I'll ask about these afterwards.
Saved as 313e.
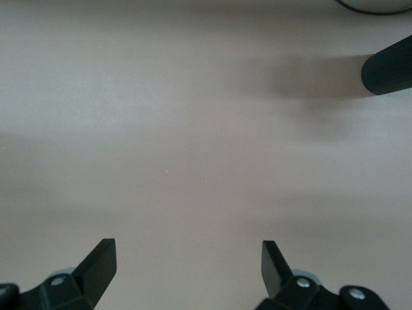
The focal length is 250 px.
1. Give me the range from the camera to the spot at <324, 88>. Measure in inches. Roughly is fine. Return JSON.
{"estimate_in": 23}
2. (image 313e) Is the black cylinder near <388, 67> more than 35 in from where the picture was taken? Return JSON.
{"estimate": false}
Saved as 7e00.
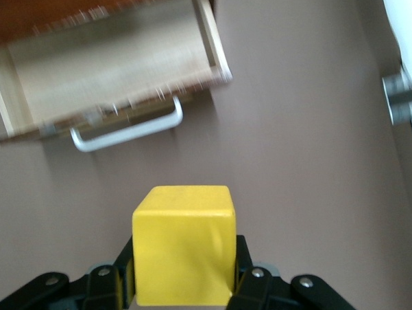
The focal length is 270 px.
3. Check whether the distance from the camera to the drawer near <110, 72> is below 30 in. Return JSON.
{"estimate": true}
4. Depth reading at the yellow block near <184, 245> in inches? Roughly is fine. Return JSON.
{"estimate_in": 5}
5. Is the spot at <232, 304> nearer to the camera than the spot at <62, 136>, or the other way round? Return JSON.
{"estimate": "spot at <232, 304>"}
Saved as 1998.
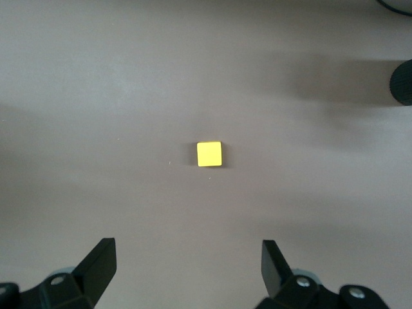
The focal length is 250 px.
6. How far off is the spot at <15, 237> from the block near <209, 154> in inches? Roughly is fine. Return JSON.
{"estimate_in": 21}
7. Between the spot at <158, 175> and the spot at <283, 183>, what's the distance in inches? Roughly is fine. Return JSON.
{"estimate_in": 11}
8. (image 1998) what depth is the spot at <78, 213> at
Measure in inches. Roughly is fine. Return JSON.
{"estimate_in": 24}
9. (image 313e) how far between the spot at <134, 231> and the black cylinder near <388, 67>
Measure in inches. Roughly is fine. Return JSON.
{"estimate_in": 26}
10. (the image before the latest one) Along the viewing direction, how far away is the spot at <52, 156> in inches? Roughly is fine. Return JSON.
{"estimate_in": 21}
